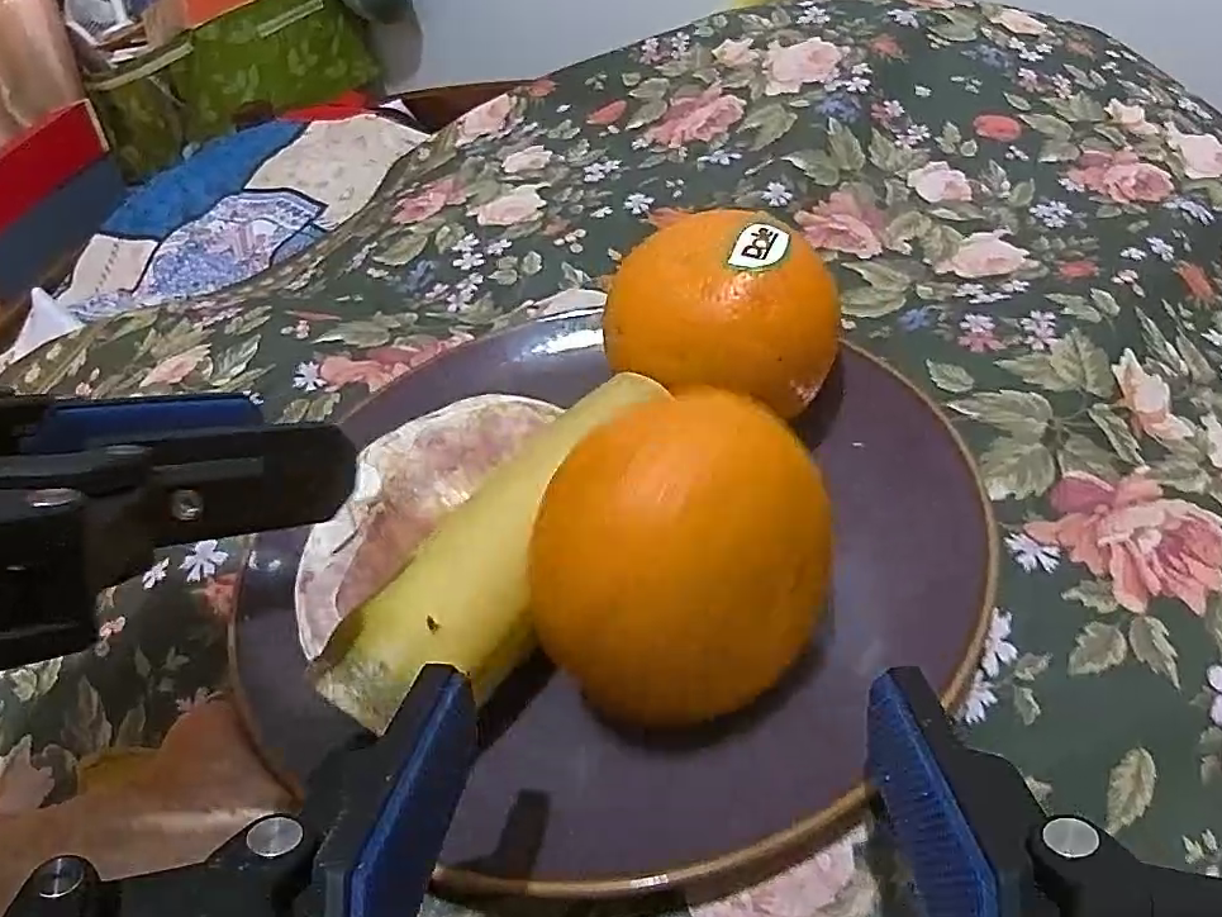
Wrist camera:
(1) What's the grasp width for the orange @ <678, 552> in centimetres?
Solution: 5.7
